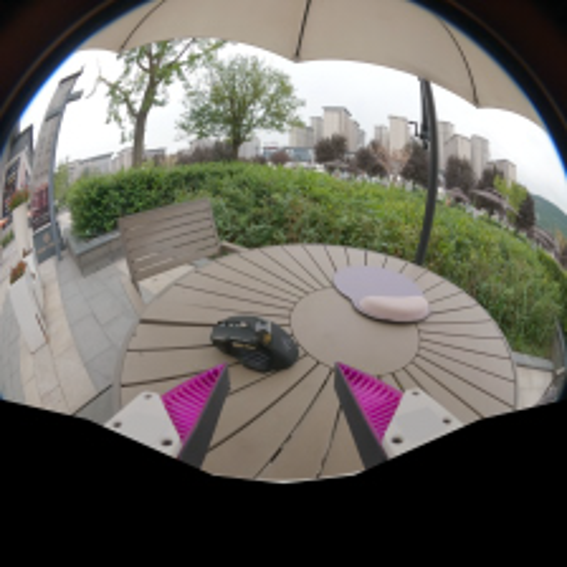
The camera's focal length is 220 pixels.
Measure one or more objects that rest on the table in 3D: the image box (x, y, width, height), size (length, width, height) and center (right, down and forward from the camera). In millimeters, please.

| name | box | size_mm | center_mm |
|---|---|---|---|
| black computer mouse | [210, 316, 89, 56] | [123, 60, 36] | [-42, 83, 300] |

